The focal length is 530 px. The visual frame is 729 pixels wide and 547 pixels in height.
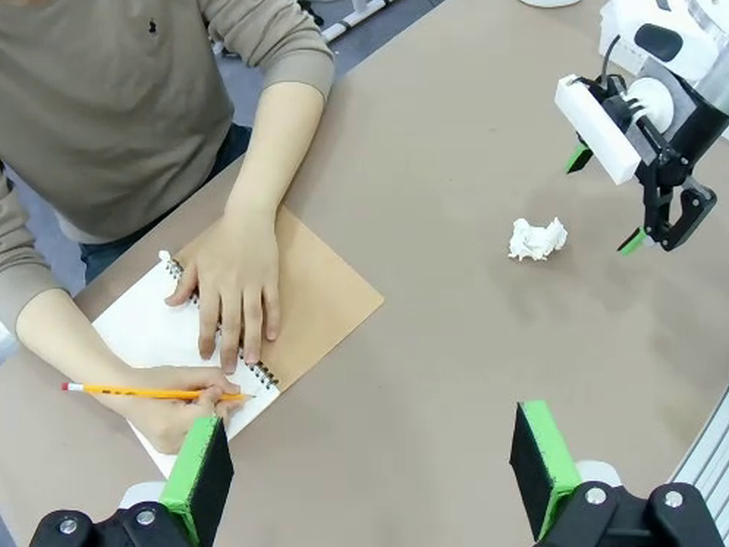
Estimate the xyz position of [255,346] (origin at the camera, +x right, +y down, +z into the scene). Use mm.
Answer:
(-105, 72, 506)

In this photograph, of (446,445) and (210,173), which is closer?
(446,445)

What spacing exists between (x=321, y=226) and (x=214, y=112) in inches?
11.45

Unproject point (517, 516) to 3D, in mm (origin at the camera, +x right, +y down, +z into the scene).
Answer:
(139, 218, 431)

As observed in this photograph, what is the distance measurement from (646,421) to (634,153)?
286 millimetres

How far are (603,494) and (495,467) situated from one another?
1.284ft

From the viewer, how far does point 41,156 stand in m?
0.549

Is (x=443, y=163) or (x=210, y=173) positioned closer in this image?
(x=443, y=163)

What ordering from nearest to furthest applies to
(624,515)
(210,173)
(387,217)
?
1. (624,515)
2. (387,217)
3. (210,173)

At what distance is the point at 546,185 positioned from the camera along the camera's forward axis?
1.873 feet

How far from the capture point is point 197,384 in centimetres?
46.5

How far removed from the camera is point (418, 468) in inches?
18.09

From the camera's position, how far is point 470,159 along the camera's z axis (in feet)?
1.952

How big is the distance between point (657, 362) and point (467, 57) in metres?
0.452

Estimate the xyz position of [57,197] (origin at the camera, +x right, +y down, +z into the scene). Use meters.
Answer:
(-0.413, -0.101, 0.629)

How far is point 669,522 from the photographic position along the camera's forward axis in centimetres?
8.0

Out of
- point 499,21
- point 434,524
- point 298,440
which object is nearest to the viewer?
point 434,524

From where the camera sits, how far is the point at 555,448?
0.367 ft

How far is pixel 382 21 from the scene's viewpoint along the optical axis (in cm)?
203.9

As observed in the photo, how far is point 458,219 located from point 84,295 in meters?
0.440

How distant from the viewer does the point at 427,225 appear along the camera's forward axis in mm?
565

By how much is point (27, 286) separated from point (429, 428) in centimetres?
44.7

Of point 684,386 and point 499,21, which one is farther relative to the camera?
point 499,21
